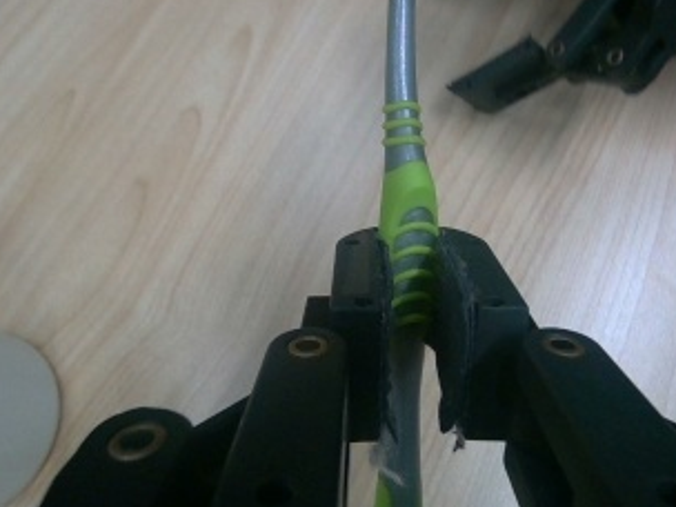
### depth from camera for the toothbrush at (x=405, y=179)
around 0.099 meters

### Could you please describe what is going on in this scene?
Black jaws with metal-ringed joints are on either side of a slender grey and green item with raised ribs. Beneath them is a light surface with a wood-grain pattern. Part of a pale object shows at the left edge, and another dark mechanical part is visible at the upper right.

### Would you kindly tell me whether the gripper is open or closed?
Closed around an object

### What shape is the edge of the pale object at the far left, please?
Its visible edge is curved, like part of a circle.

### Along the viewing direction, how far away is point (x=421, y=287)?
around 0.100 meters

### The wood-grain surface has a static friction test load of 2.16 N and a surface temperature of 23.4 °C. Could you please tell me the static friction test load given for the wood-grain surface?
The static friction test load given for the wood-grain surface is 2.16 N.

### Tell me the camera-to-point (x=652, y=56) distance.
around 0.151 meters

